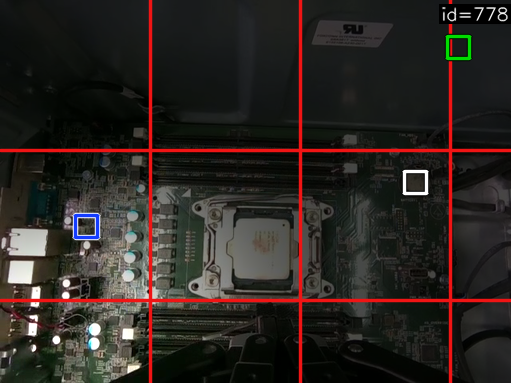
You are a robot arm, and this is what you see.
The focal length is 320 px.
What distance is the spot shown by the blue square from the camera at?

0.225 m

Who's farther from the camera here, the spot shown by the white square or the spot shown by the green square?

the spot shown by the white square

